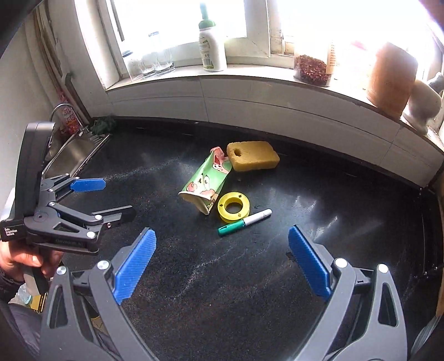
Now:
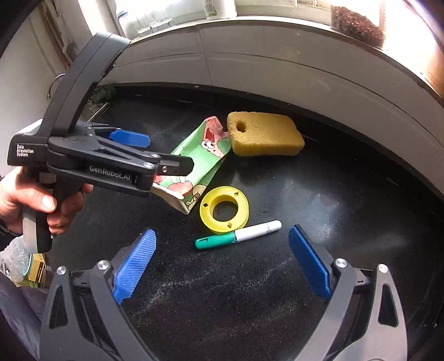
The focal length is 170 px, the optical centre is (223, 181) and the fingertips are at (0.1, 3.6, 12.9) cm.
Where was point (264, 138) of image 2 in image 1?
[253, 158]
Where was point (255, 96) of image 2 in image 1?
[242, 128]
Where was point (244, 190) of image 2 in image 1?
[244, 193]
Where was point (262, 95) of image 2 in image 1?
[247, 127]
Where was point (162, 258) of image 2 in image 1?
[193, 247]
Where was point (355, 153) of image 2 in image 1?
[317, 160]
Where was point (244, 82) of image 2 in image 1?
[233, 119]
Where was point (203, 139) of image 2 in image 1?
[213, 163]
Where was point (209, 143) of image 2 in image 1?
[217, 165]
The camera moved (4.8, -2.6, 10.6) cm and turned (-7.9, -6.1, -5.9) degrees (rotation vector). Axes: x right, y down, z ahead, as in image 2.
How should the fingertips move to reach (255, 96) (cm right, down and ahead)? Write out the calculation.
In image 1: (242, 128)
Lens distortion: too large to triangulate
Depth by eye ≈ 26.1 cm
Right of the camera ≈ 5.6 cm
Down from the camera ≈ -14.5 cm
From the fingertips = (right, down, depth) − fingertips = (5.6, -14.5, 26.1) − (0.1, 3.6, 12.9) = (5.5, -18.1, 13.2) cm
Between the fingers? no
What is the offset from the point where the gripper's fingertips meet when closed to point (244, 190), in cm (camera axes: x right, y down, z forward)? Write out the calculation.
In image 1: (244, 193)
Lens distortion: too large to triangulate
Depth by eye ≈ 22.3 cm
Right of the camera = (x − centre x) × depth ÷ focal length = (244 − 223) × 22.3 ÷ 170 = 2.8 cm
Down from the camera = (y − centre y) × depth ÷ focal length = (190 − 181) × 22.3 ÷ 170 = 1.2 cm
From the fingertips = (right, down, depth) − fingertips = (2.8, 1.2, 22.3) − (0.1, 3.6, 12.9) = (2.7, -2.4, 9.4) cm
Between the fingers? no
